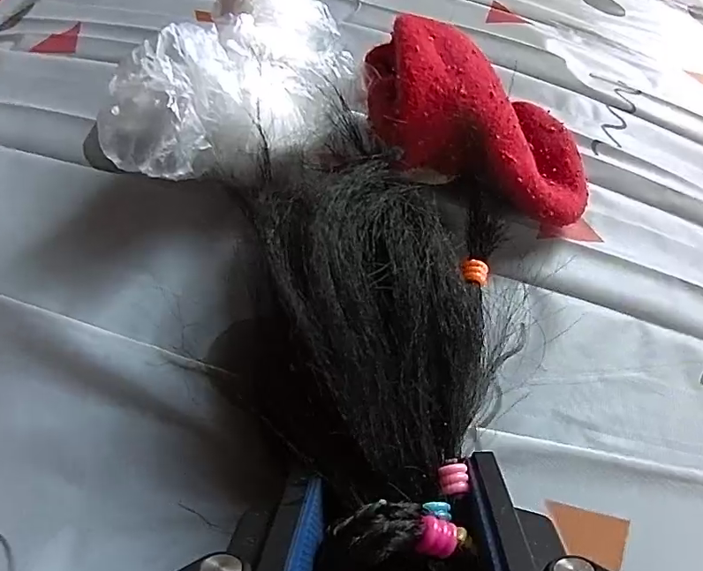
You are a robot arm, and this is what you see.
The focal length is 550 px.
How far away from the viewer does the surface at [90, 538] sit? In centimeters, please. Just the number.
10.6

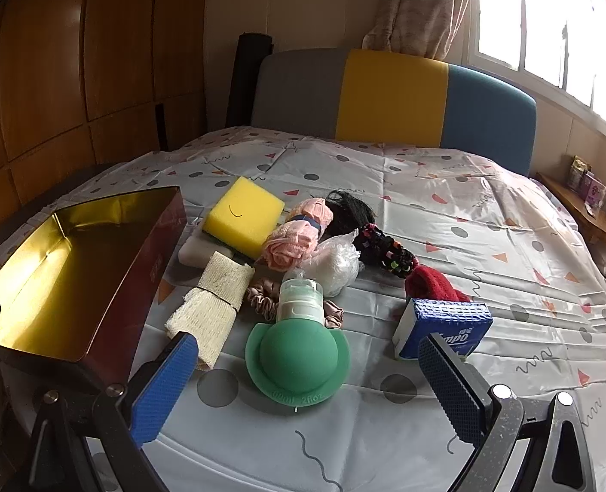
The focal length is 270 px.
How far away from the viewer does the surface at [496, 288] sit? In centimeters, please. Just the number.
26.3

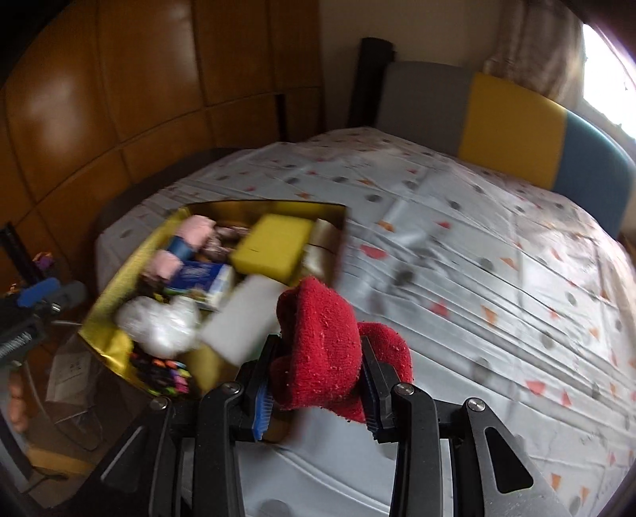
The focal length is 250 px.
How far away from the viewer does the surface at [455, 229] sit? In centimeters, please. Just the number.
35.5

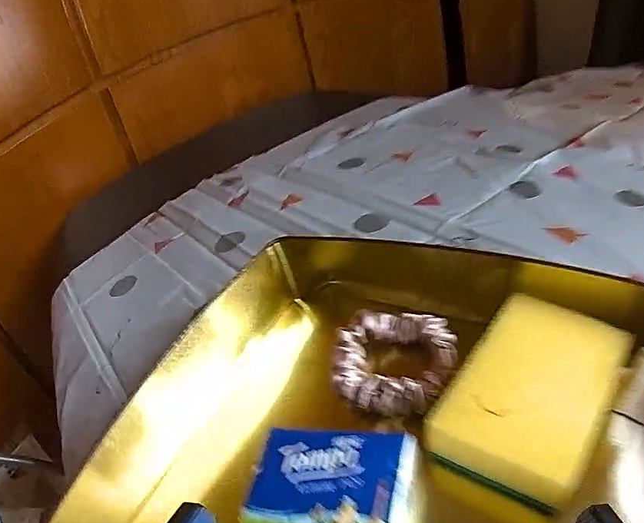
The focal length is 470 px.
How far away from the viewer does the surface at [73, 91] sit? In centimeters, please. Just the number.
70.0

